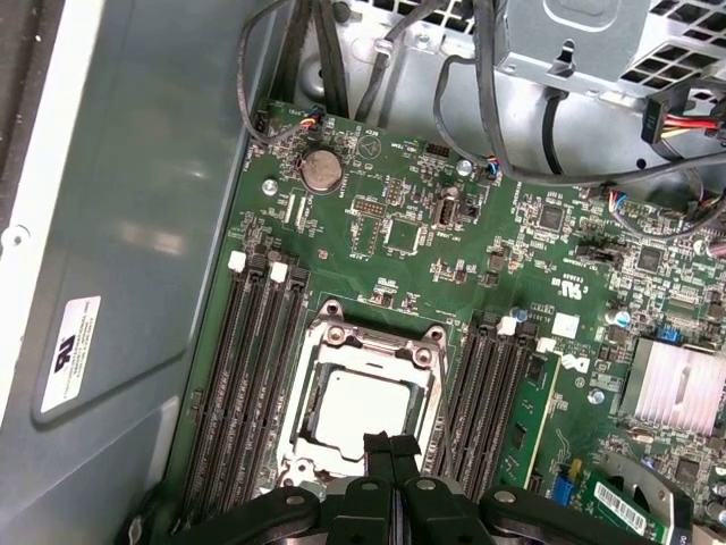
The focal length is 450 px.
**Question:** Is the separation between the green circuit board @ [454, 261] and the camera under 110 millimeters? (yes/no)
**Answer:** no

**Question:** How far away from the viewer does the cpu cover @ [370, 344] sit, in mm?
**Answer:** Looks like 228 millimeters.

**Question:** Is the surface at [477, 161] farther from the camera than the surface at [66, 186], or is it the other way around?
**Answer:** It would be the surface at [477, 161].

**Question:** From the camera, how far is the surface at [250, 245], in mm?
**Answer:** Roughly 230 millimeters.

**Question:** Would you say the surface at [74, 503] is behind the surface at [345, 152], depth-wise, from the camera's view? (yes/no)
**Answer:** no

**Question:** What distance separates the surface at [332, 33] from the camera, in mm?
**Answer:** Somewhere near 235 millimeters.

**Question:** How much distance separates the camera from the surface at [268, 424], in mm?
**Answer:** It's about 229 millimeters away.

